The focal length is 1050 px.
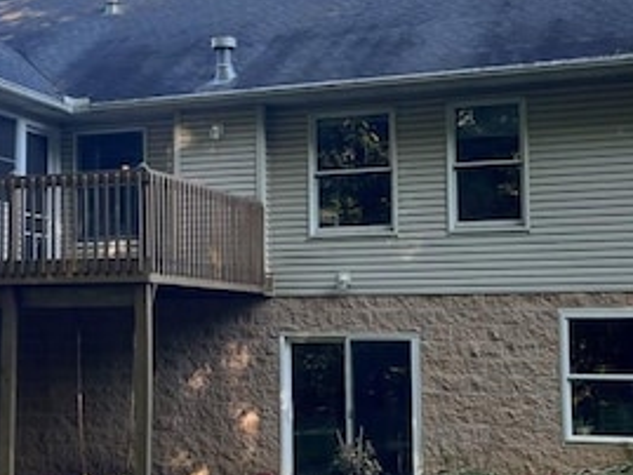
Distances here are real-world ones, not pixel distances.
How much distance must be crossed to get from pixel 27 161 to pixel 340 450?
5418mm

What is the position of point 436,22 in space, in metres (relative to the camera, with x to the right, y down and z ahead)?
(1.48, -2.69, 13.23)

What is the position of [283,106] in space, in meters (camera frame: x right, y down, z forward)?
(-0.42, -1.63, 13.10)

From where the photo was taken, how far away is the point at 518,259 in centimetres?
1219

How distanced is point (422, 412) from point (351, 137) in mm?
3405

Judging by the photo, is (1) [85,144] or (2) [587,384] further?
(1) [85,144]

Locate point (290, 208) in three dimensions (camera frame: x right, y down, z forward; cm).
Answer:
(-33, -37, 1303)

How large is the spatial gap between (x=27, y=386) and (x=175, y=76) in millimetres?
4558

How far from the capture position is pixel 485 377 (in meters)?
12.2

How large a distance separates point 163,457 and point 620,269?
5922mm

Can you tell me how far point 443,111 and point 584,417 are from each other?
3819 millimetres

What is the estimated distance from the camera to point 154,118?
13605 millimetres

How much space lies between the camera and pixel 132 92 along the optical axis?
43.9 feet

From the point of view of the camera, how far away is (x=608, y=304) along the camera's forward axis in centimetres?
1185

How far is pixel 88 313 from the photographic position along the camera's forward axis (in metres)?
13.6

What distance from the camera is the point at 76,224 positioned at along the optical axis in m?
10.7

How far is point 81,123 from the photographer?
13.9 m

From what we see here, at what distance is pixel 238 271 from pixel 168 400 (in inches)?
84.6

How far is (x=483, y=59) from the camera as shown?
12.0 meters
